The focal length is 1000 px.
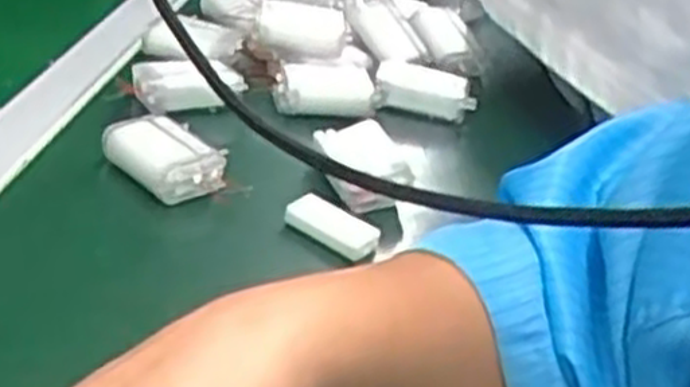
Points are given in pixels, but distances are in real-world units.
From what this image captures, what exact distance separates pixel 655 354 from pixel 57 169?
328 millimetres

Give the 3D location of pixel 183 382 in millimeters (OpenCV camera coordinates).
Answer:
(-41, 48, 255)

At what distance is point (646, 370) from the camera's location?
1.041 feet

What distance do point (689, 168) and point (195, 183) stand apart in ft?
0.874

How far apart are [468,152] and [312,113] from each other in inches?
4.06

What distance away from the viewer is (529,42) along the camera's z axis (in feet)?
2.148

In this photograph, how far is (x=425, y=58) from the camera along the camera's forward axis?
0.710m

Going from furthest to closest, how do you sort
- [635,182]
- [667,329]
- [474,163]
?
[474,163] → [635,182] → [667,329]

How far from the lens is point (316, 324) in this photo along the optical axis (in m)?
0.278

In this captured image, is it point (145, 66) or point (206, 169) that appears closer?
point (206, 169)

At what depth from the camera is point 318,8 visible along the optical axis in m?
0.704

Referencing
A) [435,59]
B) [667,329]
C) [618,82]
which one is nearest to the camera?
[667,329]

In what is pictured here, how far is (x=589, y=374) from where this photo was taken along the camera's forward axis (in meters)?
0.334

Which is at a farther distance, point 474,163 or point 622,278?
point 474,163

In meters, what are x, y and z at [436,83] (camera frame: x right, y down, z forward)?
(0.061, -0.073, 0.671)

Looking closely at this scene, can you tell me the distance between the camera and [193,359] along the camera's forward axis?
0.261 m

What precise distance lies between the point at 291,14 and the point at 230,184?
199 mm

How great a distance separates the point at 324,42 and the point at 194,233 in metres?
0.226

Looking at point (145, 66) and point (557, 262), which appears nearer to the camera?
point (557, 262)

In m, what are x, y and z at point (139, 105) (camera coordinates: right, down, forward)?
(-0.122, -0.052, 0.585)

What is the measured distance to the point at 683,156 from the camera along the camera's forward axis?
322 mm

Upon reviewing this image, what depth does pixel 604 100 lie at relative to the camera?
1.964ft

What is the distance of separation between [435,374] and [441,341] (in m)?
0.010
